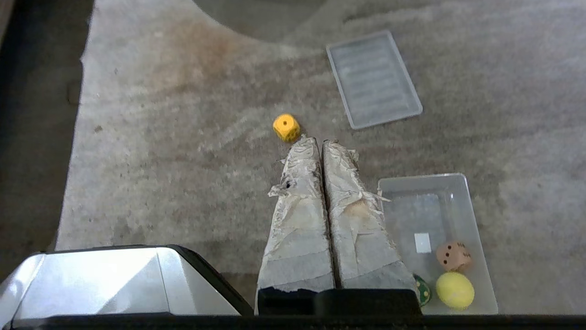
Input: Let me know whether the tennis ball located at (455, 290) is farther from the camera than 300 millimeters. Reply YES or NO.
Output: YES
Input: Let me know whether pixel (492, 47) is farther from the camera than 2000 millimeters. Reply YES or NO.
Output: NO
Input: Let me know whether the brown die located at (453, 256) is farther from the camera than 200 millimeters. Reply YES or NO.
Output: YES
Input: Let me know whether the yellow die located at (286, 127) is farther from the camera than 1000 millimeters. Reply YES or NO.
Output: NO
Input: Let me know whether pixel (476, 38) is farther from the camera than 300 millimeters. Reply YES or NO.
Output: YES
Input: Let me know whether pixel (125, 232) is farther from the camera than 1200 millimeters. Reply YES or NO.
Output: NO
